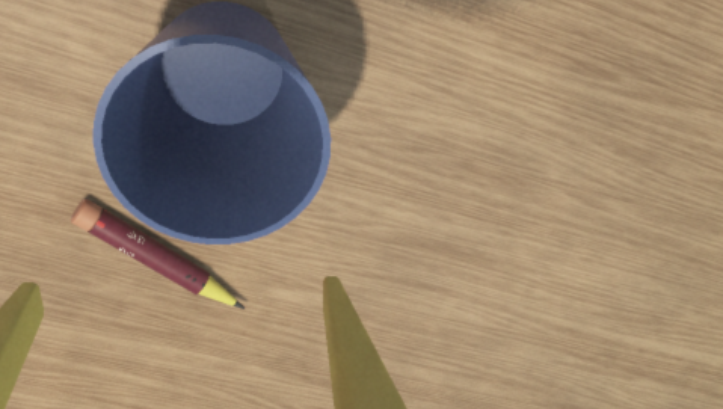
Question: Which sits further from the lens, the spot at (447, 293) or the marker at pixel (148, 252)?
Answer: the spot at (447, 293)

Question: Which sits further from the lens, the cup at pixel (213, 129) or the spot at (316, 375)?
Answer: the spot at (316, 375)

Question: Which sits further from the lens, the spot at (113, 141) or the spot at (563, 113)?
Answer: the spot at (563, 113)

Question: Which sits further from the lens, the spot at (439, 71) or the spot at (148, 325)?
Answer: the spot at (148, 325)

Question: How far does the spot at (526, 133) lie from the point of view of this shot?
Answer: about 36.0 cm

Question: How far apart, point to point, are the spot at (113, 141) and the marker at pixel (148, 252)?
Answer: about 10.9 cm

